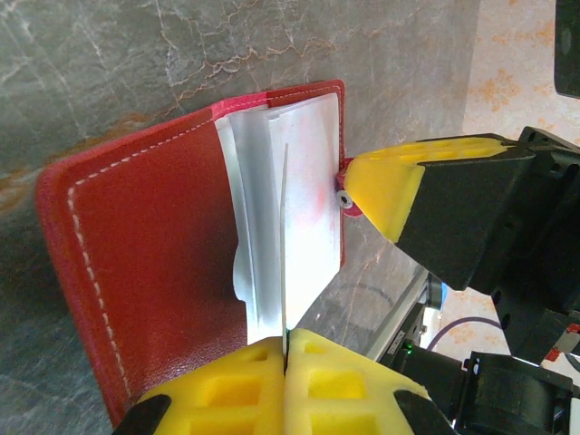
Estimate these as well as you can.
Operator: What's the z-distance of pixel <391, 120> from the camera? Reply in plain English.
Robot: The camera depth at pixel <391, 120> is 10.1 inches.
Operator: what is distance between pixel <113, 185> and pixel <277, 284>
Reply in plain English.
Robot: Pixel <277, 284> lies at a distance from pixel <113, 185> of about 2.7 inches.
Operator: Distance of pixel <113, 185> from the lens? Reply in plain English.
Robot: The image puts pixel <113, 185> at a depth of 3.3 inches.
Operator: What's the depth of pixel <277, 284> in this frame? Reply in plain English.
Robot: The estimated depth of pixel <277, 284> from the camera is 5.2 inches.
